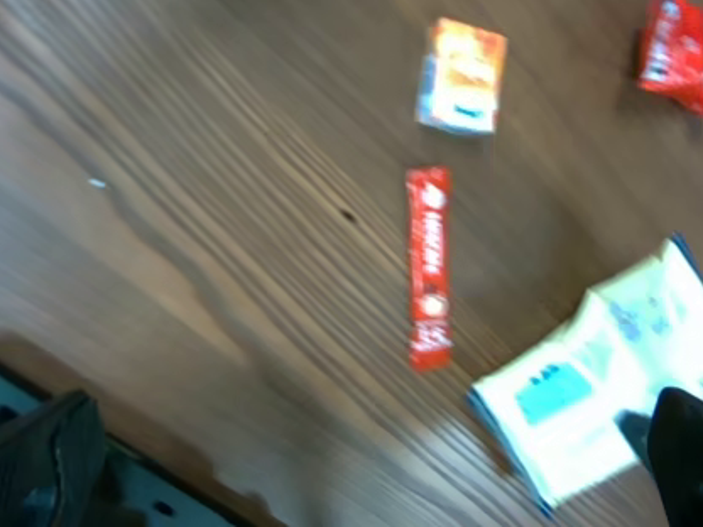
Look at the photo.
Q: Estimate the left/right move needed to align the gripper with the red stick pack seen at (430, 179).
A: About 41 millimeters right, I think.
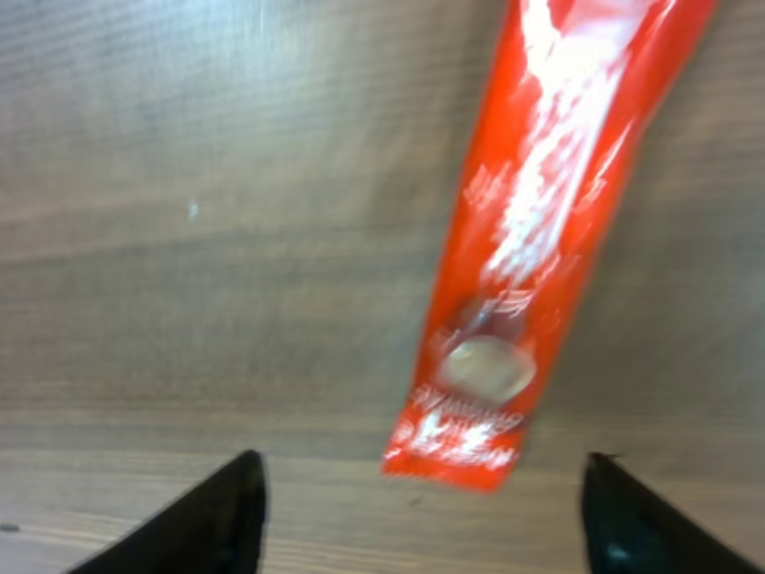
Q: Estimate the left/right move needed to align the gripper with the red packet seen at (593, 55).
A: About 25 millimeters right, I think.
